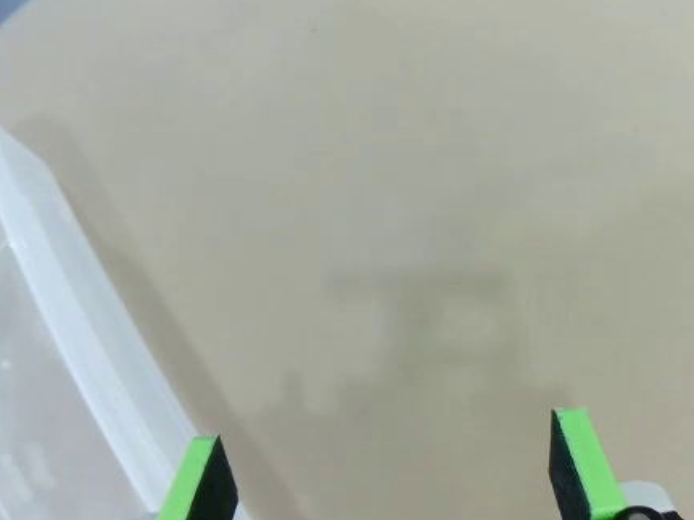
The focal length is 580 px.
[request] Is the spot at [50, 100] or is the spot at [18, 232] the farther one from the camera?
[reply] the spot at [50, 100]
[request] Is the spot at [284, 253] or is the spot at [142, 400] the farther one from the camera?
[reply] the spot at [284, 253]
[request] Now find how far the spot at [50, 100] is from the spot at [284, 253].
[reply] around 18 cm
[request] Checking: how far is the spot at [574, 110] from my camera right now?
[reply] around 27 cm
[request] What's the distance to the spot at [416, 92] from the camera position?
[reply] around 29 cm
